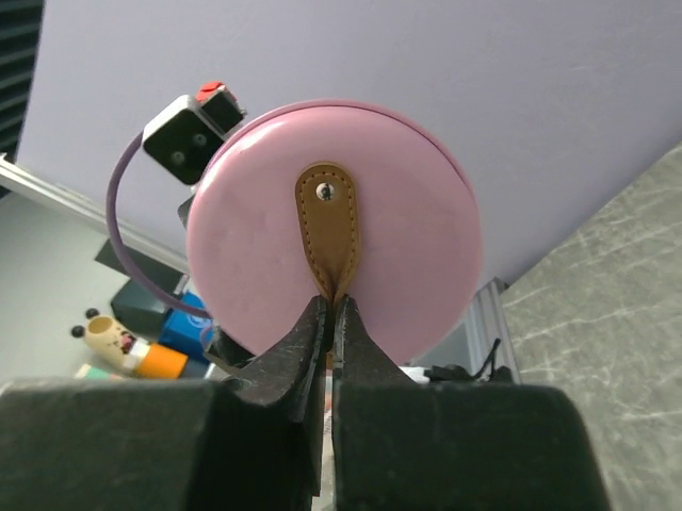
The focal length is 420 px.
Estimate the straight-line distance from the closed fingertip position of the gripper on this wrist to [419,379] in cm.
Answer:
44.3

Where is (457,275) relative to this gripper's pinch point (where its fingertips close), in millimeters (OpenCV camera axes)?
(42, -11, -8)

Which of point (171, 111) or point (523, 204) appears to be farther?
point (523, 204)

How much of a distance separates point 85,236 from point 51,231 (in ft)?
0.714

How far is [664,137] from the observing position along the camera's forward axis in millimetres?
601

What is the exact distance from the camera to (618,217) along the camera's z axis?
1.996 feet

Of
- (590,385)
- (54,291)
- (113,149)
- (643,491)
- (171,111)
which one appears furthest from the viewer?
(54,291)

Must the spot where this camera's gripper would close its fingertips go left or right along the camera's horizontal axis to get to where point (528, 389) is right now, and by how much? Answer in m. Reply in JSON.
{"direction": "right", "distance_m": 0.020}

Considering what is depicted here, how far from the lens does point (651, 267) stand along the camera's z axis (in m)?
0.521

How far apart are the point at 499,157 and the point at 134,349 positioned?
257.9cm

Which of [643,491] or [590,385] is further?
[590,385]

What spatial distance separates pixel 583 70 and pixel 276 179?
0.599 metres

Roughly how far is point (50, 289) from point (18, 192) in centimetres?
239.9

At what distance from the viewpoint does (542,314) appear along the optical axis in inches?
25.64

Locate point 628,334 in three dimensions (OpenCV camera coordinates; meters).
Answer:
(0.340, 0.099, 0.505)

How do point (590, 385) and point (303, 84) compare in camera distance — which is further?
point (303, 84)

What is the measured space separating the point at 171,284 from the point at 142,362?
1854mm

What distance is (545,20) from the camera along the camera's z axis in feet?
1.761

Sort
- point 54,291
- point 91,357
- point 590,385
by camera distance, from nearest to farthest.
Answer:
point 590,385, point 91,357, point 54,291

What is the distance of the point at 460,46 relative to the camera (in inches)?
22.26

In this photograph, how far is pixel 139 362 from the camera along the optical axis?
2541 millimetres

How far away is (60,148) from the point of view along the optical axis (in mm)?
730

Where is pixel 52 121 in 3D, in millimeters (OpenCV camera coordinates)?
(-502, -223, 702)

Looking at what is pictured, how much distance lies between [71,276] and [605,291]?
318.6cm

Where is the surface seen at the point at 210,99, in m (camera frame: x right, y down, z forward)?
(-0.086, -0.096, 0.260)

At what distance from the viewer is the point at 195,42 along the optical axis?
0.598m

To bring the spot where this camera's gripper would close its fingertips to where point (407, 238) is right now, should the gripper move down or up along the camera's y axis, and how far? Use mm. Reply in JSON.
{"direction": "up", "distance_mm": 23}
